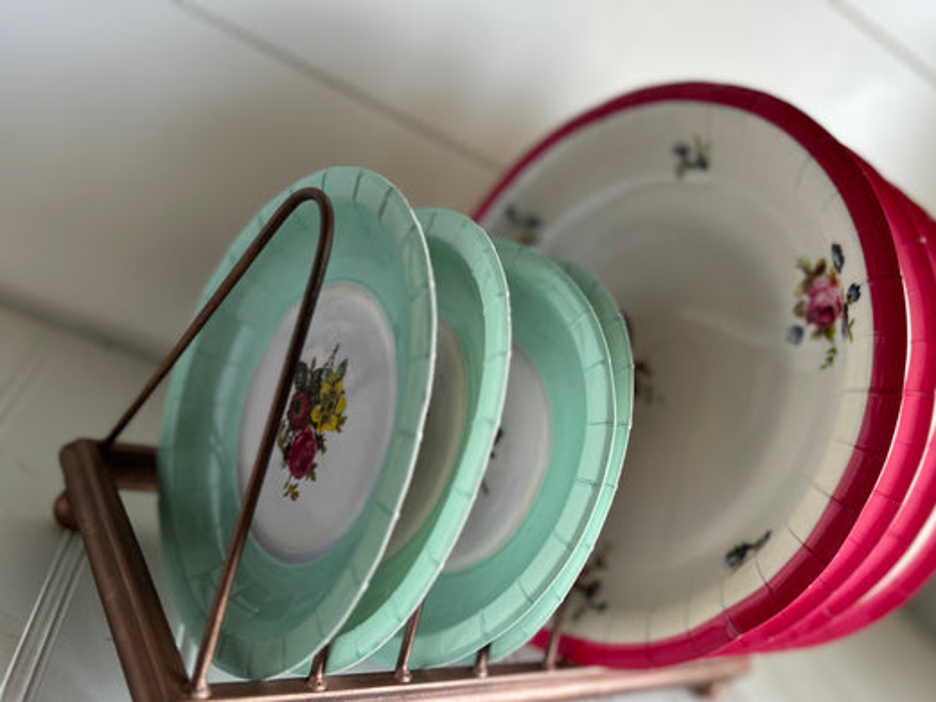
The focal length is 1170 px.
### camera to the floral patterned plate seen at x=724, y=352 distance pls
Use a full sentence.
The floral patterned plate seen at x=724, y=352 lies at roughly 51.5 cm from the camera.

### What's the distance to the mint green plate seen at x=317, y=424 from the camera position? Use a full sentence.
The camera is separated from the mint green plate seen at x=317, y=424 by 42.1 cm.

### am i right that pixel x=139, y=43 is further from camera than pixel x=785, y=241
Return a boolean.
True

### Find the real distance, not the image one, between pixel x=139, y=43 and the floral patterned plate seen at x=724, y=352. Use a full sentence.
The distance from pixel x=139, y=43 to the floral patterned plate seen at x=724, y=352 is 32.1 cm.

### Could you estimate how far pixel x=927, y=336 is from the camera? Use a full sentence.
From the lens, pixel x=927, y=336 is about 42.7 cm away.

